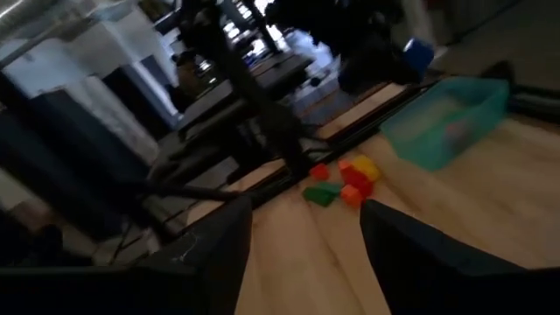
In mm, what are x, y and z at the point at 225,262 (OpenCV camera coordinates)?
(-15, 27, 73)

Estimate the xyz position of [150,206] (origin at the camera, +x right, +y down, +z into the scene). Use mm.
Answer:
(-303, 110, 646)

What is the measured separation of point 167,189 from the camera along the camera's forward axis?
61.2 cm

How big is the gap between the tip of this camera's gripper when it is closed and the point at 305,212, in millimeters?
472

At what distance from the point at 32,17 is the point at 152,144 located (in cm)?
214.5

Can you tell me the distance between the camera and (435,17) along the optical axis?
111.81 inches

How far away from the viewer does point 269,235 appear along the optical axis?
569 mm

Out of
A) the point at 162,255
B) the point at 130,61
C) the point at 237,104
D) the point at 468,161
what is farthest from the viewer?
the point at 130,61

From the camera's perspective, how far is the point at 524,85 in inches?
68.41

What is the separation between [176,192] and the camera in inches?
24.45

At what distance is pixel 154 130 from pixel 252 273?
4.797m

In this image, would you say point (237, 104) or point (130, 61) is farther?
point (130, 61)

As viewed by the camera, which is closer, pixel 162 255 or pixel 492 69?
pixel 162 255

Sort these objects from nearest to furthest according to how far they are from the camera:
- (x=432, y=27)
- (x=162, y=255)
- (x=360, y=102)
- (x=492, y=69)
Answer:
(x=162, y=255), (x=492, y=69), (x=360, y=102), (x=432, y=27)

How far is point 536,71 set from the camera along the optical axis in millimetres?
1779

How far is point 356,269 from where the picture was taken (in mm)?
411

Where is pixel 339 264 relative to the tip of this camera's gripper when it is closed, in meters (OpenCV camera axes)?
(0.076, 0.143, 0.324)

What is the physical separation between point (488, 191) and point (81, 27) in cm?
553.2

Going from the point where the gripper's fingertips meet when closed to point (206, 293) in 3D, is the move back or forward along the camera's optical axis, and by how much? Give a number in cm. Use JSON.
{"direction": "back", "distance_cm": 4.7}

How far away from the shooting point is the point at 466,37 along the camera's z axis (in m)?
2.657

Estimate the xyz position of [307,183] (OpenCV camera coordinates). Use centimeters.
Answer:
(5.6, 5.6, 64.4)

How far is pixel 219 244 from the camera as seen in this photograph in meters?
0.069

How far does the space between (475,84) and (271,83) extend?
588 millimetres

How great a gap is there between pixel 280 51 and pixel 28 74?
444.1 cm

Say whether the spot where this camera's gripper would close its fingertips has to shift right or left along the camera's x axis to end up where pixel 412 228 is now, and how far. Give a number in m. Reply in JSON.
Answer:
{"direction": "right", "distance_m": 0.025}

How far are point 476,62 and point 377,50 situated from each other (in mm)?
2476

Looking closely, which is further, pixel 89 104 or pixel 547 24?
pixel 89 104
